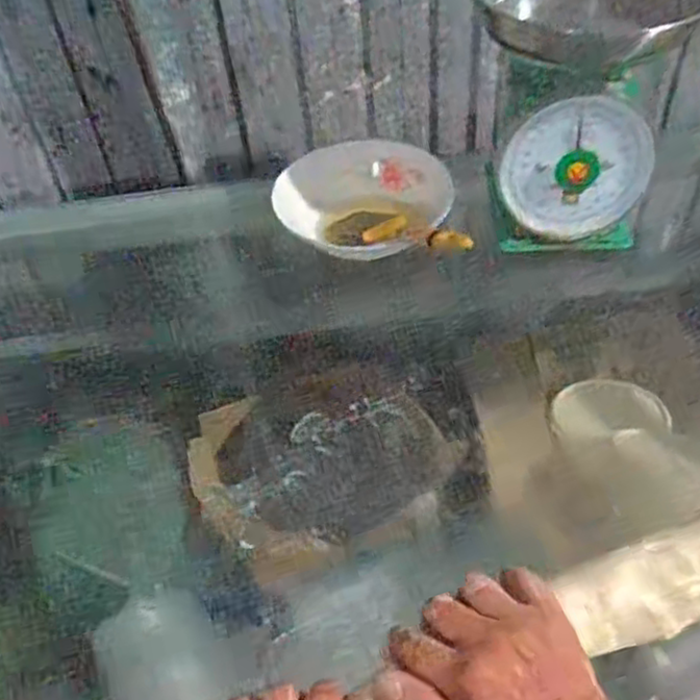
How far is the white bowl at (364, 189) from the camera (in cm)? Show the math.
Opposite edges: (271, 199), (454, 199)
Actual size ~ 17.9 cm
Size in the image = 454 - 271 = 183 px
Focal length ~ 730 px
Depth = focal length * actual size / size in the image = 730 * 17.9 / 183 = 71.4 cm
